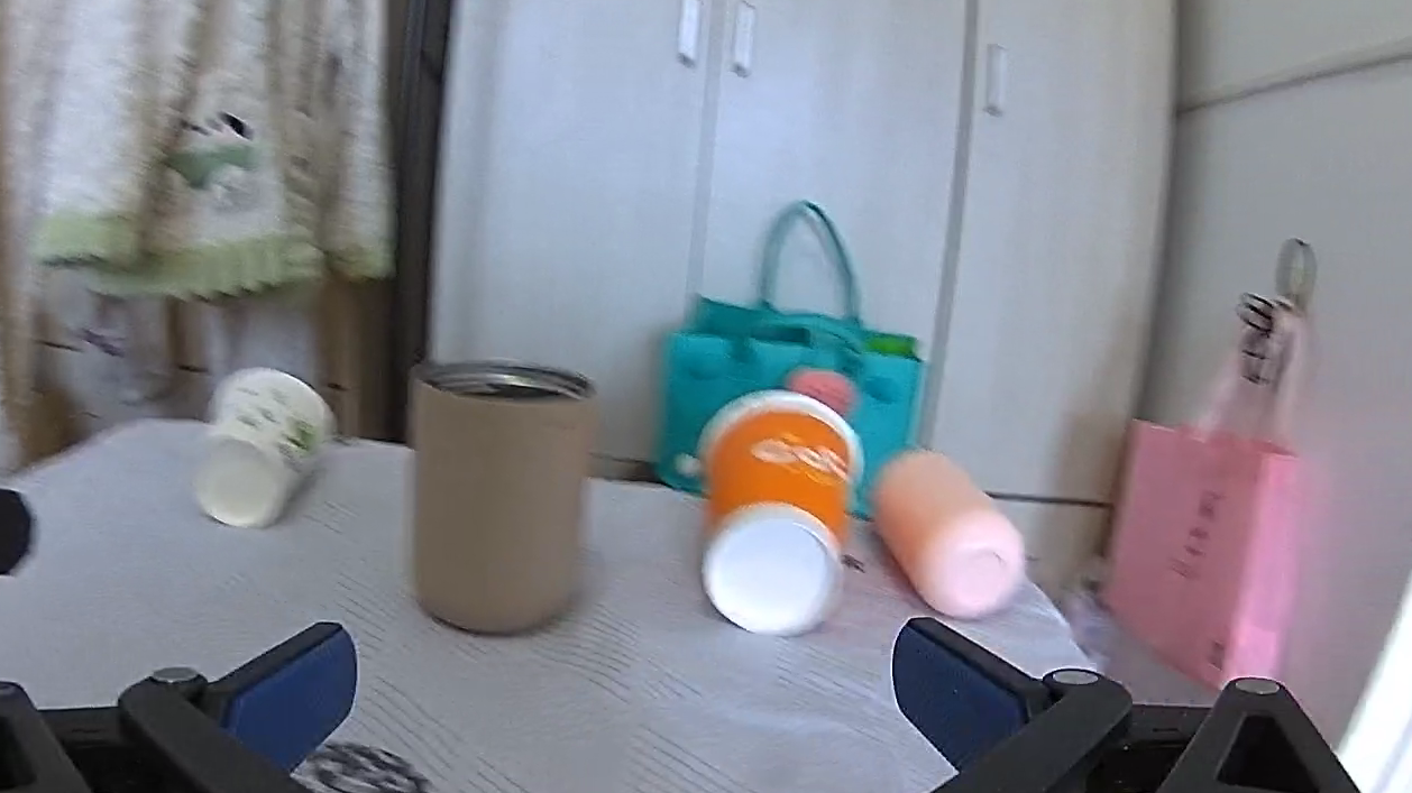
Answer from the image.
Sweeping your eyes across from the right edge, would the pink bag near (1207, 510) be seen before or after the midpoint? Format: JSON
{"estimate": "before"}
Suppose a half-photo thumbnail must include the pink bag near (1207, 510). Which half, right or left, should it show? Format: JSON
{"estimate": "right"}
